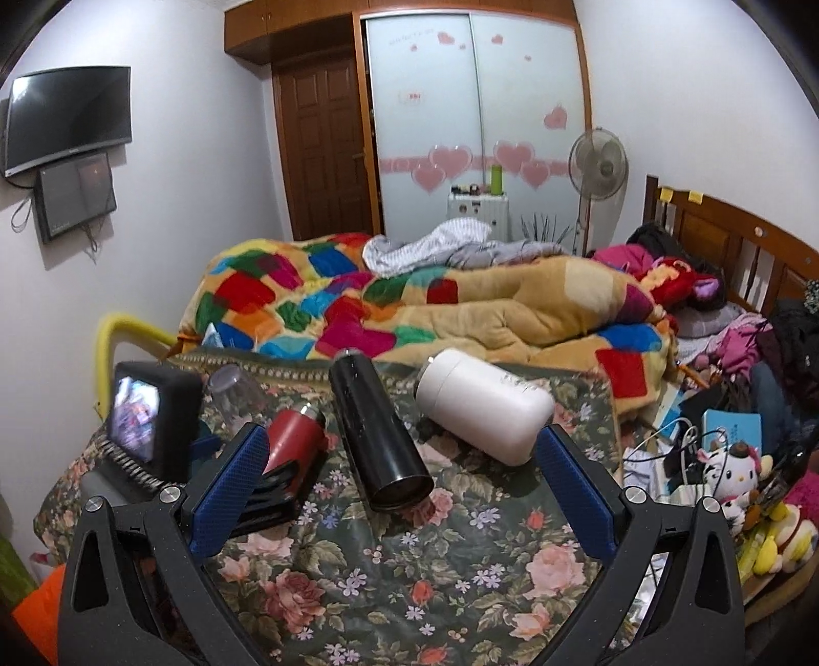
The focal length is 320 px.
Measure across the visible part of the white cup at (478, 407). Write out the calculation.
Physical size ≈ 8.0 cm
Endpoints: (462, 439), (499, 367)
Size in pixels = √((499 − 462)² + (439 − 367)²) = 81 px
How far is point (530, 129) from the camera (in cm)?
161.4
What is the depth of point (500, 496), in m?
0.268
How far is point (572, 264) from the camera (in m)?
0.616
